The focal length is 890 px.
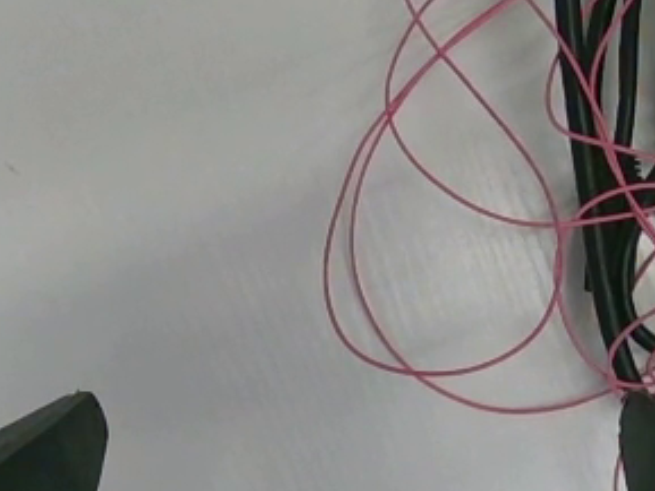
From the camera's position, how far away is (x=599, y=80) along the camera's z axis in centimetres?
26.4

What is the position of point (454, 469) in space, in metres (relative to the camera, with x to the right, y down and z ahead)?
(0.039, 0.069, 0.267)

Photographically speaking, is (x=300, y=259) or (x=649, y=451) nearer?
(x=649, y=451)

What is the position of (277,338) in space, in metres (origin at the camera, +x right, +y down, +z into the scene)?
(-0.015, 0.029, 0.273)

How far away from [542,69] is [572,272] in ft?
0.20

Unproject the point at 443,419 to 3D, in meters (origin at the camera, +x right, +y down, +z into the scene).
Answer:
(0.035, 0.053, 0.267)

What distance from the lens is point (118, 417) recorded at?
27.7cm

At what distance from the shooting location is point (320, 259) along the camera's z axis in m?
0.27

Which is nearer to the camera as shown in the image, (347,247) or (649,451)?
(649,451)

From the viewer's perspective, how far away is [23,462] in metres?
0.12

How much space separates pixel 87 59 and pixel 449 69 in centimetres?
11.1

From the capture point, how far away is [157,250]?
27.7 cm

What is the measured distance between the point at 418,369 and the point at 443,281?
0.092 ft

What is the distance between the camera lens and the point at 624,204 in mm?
245

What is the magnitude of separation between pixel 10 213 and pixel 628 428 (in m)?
0.21

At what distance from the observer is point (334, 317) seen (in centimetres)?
27.1

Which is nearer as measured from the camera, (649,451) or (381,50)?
(649,451)

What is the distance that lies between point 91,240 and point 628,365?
0.541 feet

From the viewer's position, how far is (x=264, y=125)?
0.901ft

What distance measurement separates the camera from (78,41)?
0.922ft

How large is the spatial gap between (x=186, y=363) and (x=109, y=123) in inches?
3.05
